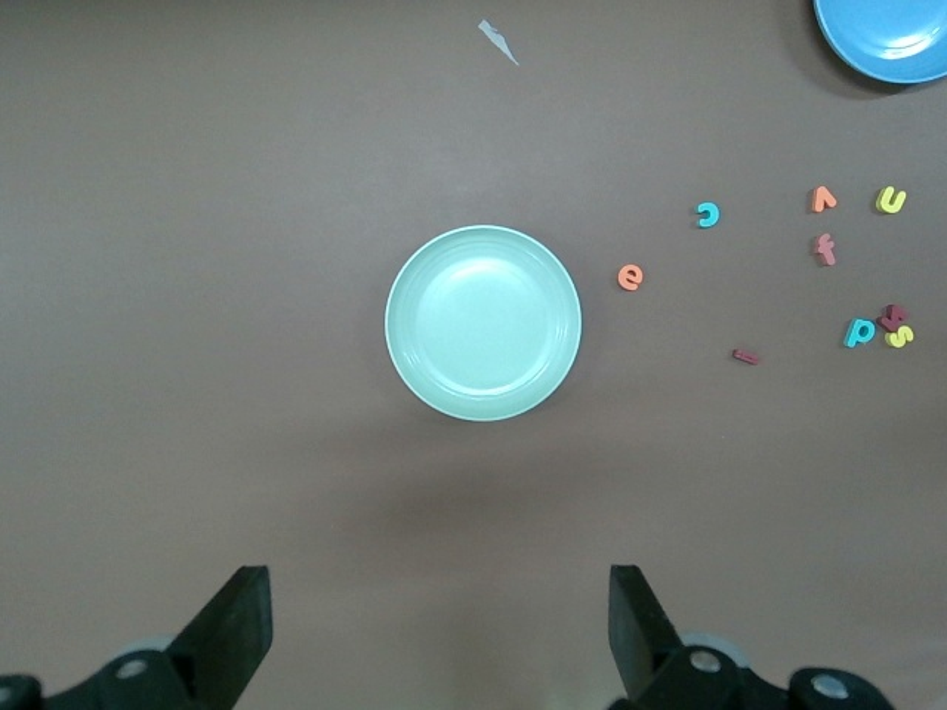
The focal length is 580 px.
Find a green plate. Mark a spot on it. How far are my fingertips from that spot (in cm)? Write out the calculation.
Where the fingertips would meet: pixel (442, 578), depth ≈ 16.4 cm
Green plate: pixel (481, 314), depth ≈ 59.5 cm
Ahead = object depth − fingertip depth = 59.5 − 16.4 = 43.1 cm
Right of the fingertips ≈ 1.4 cm
Down from the fingertips ≈ -11.1 cm
Total distance = √(ahead² + right² + down²) = √(43.1² + 1.4² + (-11.1)²) = 44.5 cm
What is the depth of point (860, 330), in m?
0.609
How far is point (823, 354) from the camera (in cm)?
61.6
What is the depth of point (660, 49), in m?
0.567
